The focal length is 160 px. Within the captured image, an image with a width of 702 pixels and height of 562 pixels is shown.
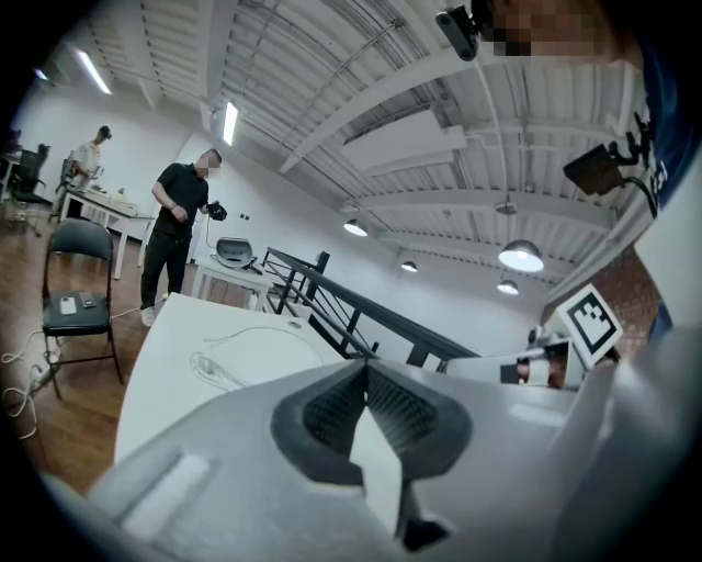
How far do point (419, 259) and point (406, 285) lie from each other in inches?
38.26

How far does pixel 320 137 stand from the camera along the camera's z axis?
182.4 centimetres

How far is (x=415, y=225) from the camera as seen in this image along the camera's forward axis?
3858 mm

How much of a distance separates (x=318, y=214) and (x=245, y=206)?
166.0 cm

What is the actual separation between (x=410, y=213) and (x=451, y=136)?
2312 millimetres

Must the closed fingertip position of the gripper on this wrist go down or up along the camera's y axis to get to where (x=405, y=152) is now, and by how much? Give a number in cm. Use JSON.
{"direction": "up", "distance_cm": 149.4}

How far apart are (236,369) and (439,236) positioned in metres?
4.401

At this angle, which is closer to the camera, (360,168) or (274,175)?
(360,168)

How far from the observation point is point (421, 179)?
224.4 cm

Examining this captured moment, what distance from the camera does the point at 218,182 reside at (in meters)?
2.395

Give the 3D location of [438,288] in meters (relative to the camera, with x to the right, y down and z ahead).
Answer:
(2.430, 0.295, 4.619)

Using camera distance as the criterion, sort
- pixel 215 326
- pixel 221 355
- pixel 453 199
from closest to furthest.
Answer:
pixel 221 355
pixel 215 326
pixel 453 199

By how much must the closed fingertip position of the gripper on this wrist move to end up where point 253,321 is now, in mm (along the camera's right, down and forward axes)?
(-403, 112, 457)

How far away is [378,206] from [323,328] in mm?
2987

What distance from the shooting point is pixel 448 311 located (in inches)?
167.88

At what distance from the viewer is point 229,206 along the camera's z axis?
2672 mm

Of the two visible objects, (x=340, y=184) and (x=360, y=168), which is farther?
(x=340, y=184)

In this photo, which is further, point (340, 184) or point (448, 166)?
point (340, 184)

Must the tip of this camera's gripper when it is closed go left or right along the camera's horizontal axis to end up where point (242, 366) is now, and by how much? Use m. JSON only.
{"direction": "left", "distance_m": 0.285}

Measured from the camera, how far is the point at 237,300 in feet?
5.650

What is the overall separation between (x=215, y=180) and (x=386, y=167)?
125.05 inches

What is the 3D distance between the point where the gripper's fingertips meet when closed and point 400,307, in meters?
5.252

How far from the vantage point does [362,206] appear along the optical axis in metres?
3.451

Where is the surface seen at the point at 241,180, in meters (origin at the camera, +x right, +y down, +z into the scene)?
(-2.305, -1.970, 2.650)

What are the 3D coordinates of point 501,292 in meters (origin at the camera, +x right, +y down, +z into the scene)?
(3.855, 0.380, 3.550)

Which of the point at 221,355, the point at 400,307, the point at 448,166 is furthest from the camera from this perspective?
the point at 400,307

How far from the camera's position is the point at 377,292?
5569 mm
